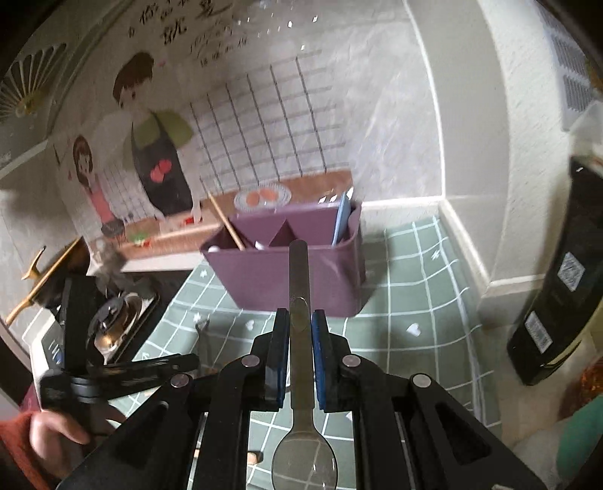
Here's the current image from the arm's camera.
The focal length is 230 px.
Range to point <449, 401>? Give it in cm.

5.0

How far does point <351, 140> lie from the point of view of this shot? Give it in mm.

304

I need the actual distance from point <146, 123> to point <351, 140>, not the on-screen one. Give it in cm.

41.5

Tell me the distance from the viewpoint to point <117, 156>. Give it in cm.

41.6

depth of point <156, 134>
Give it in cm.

36.3

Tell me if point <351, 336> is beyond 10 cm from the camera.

Yes

